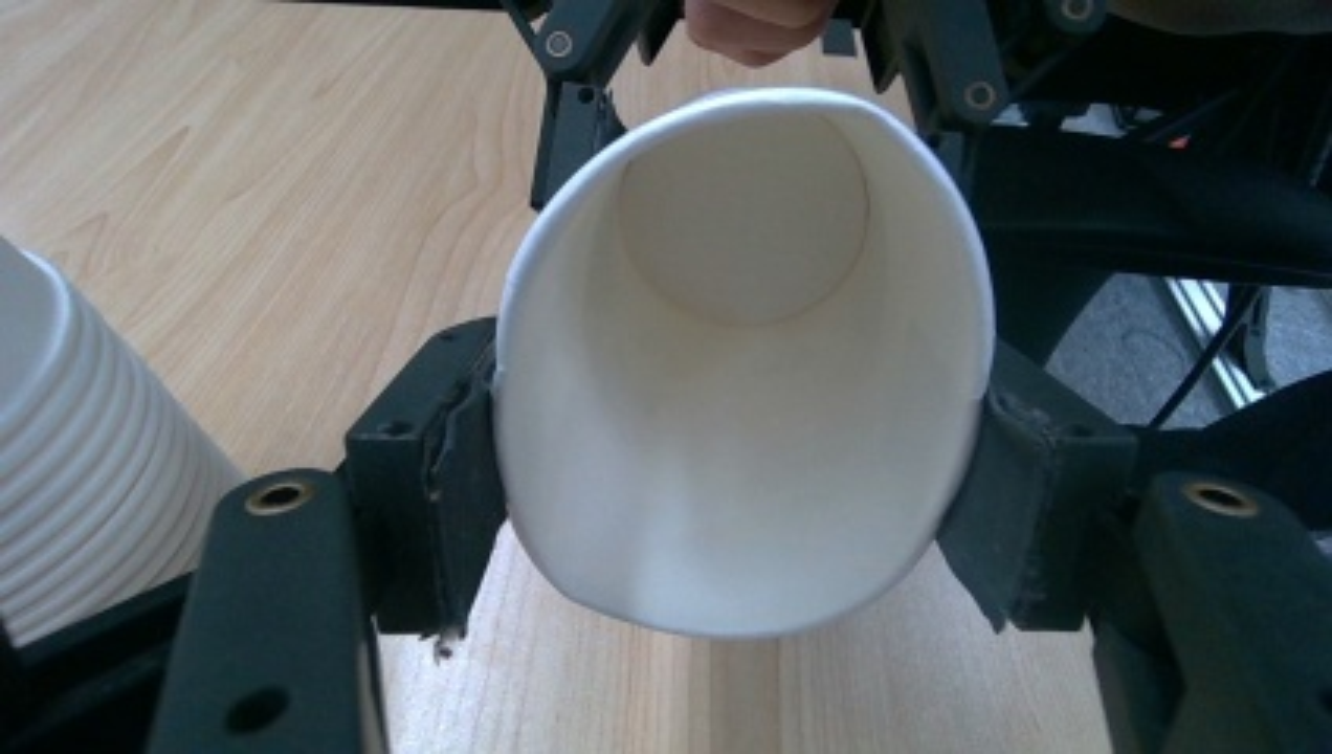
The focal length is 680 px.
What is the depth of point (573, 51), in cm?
12.4
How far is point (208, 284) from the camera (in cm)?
27.2
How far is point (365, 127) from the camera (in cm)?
34.8
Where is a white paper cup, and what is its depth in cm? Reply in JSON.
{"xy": [746, 318], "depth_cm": 15.5}
